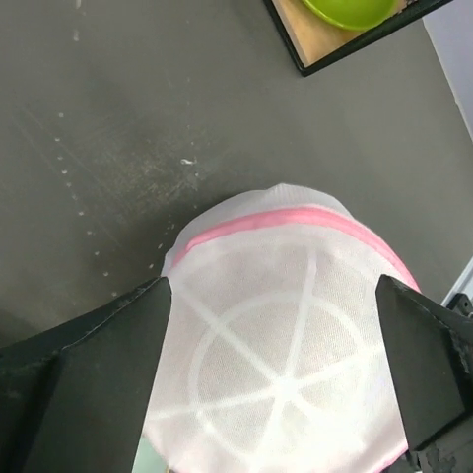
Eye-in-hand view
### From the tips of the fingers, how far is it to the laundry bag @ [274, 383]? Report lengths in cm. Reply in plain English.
The straight-line distance between the gripper tips and the laundry bag @ [274, 383] is 6.3 centimetres.

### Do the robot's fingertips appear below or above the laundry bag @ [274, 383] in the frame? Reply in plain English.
The robot's fingertips appear above the laundry bag @ [274, 383] in the frame.

